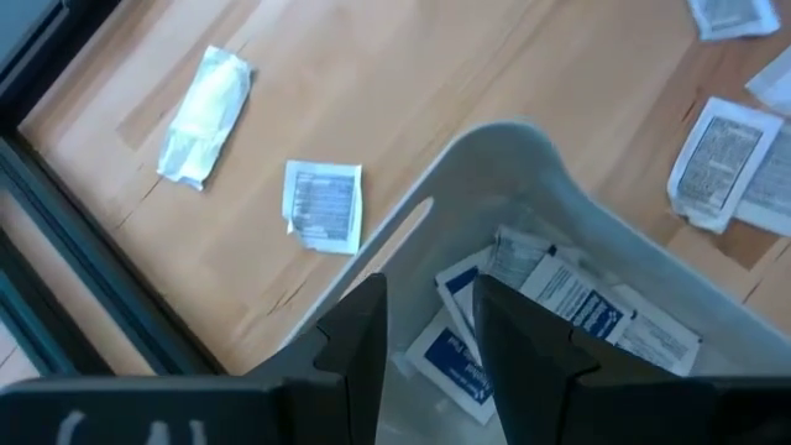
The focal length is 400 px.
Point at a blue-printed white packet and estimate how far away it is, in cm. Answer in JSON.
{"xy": [559, 286], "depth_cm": 19.4}
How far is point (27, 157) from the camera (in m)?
0.273
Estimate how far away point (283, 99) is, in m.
0.248
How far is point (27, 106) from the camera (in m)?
0.285
